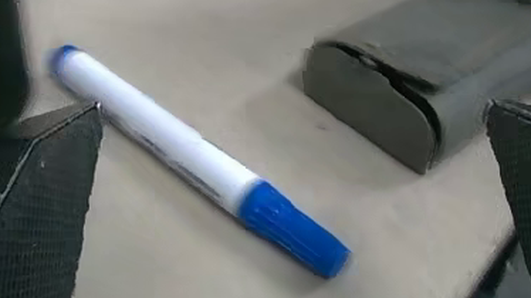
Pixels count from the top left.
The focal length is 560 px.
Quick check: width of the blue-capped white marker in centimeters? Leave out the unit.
1.2
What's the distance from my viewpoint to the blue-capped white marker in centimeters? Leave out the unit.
15.5
